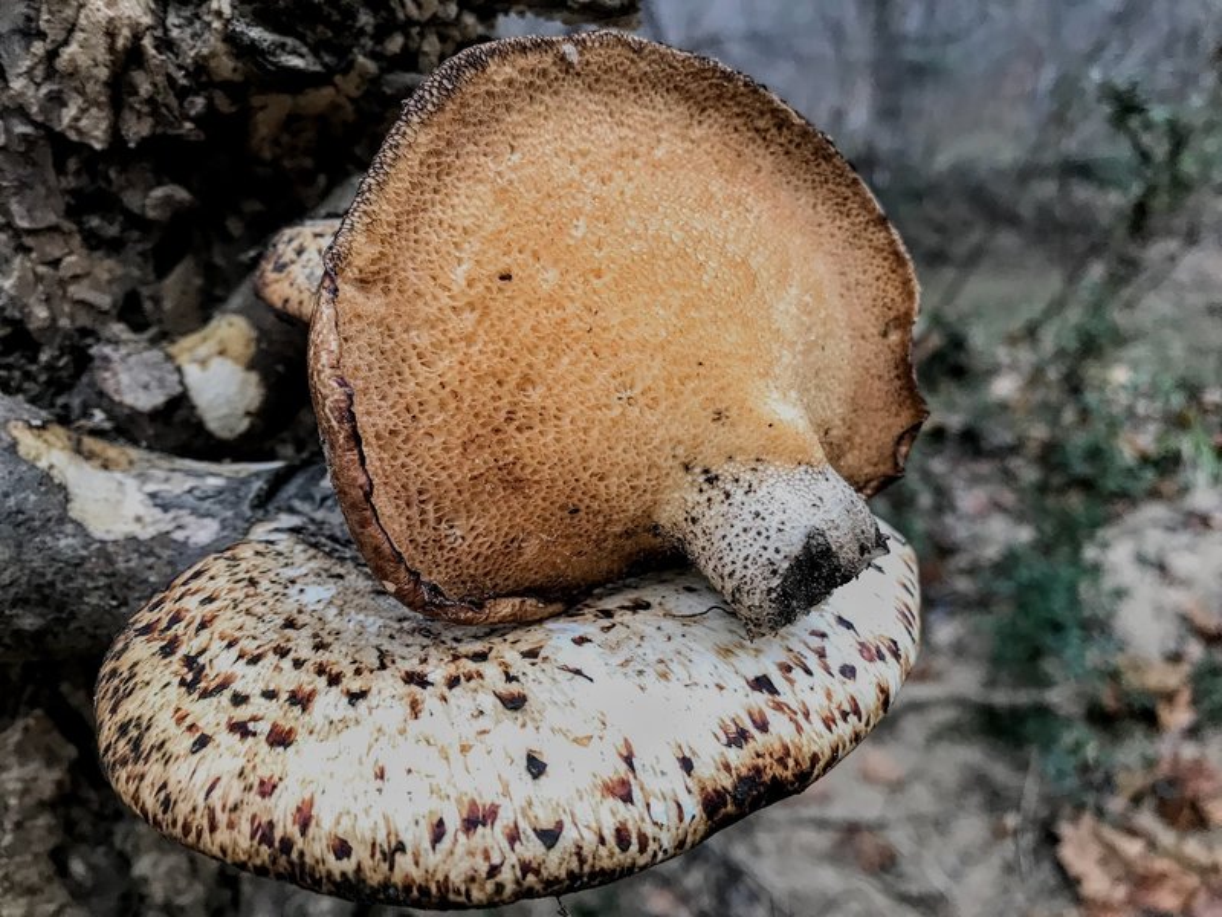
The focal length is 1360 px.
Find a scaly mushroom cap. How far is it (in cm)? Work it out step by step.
Location: (475, 722)
Edge pixels: (103, 740), (885, 709)
Size in pixels = sqrt((885 - 103)**2 + (740 - 709)**2) = 783 px
Physical size ~ 15.1 cm
Depth = focal length * physical size / size in pixels = 1360 * 15.1 / 783 = 26.2 cm
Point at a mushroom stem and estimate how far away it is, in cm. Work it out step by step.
Location: (773, 537)
Edge pixels: (659, 520), (883, 552)
Size in pixels = sqrt((883 - 659)**2 + (552 - 520)**2) = 226 px
Physical size ~ 4.7 cm
Depth = focal length * physical size / size in pixels = 1360 * 4.7 / 226 = 28.3 cm
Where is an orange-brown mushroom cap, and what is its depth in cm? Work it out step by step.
Location: (599, 321)
Edge pixels: (329, 450), (869, 197)
Size in pixels = sqrt((869 - 329)**2 + (450 - 197)**2) = 596 px
Physical size ~ 12.2 cm
Depth = focal length * physical size / size in pixels = 1360 * 12.2 / 596 = 27.8 cm
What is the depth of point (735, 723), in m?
0.26
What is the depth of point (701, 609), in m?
0.29
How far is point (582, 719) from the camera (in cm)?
25.9
